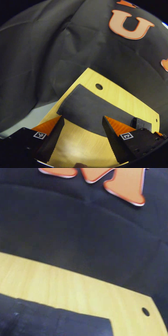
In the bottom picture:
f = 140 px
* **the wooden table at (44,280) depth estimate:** 17.5 inches
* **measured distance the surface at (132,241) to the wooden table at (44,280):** 14.7 inches
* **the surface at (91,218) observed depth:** 18.5 inches
